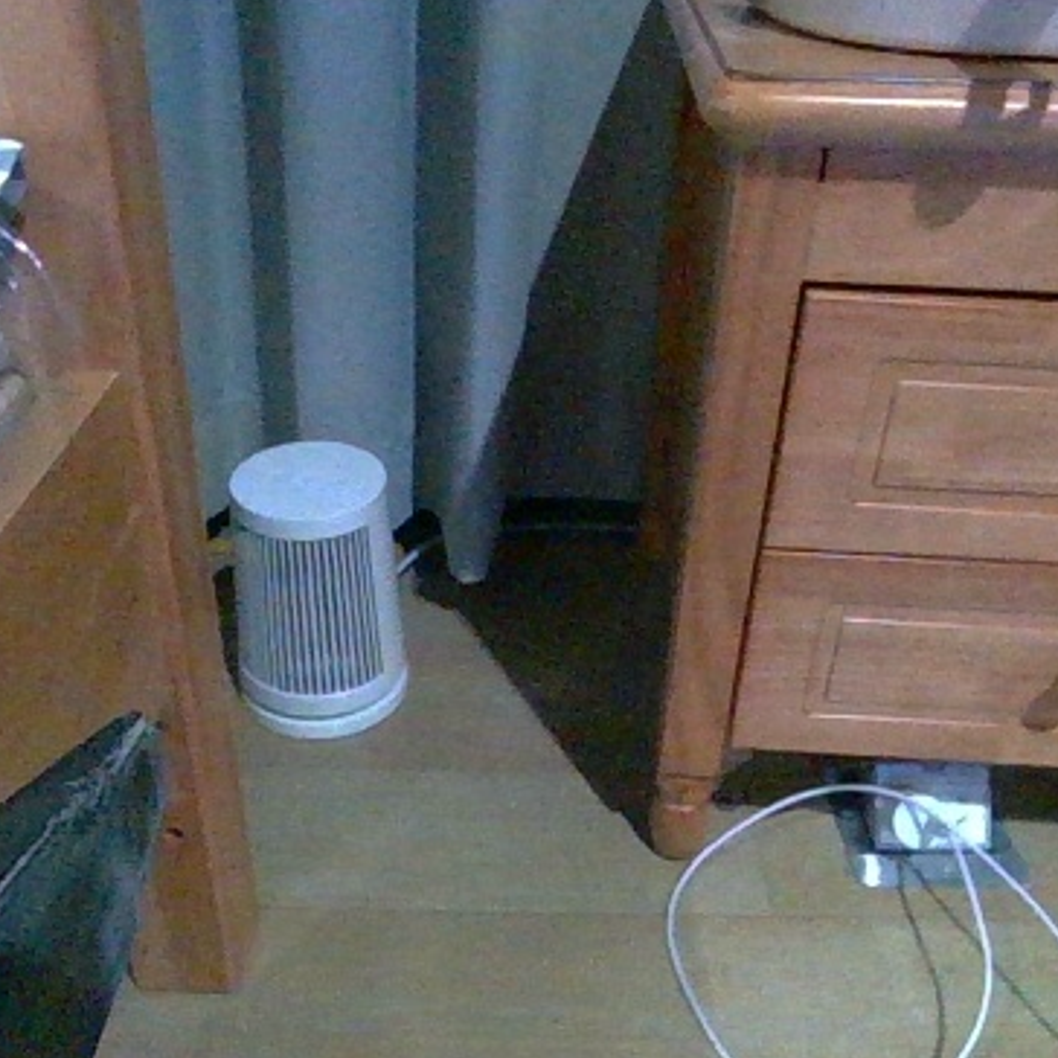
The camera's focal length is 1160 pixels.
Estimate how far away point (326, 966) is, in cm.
71.4
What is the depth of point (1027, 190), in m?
0.512
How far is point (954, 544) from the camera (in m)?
0.616
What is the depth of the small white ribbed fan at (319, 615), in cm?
86.3
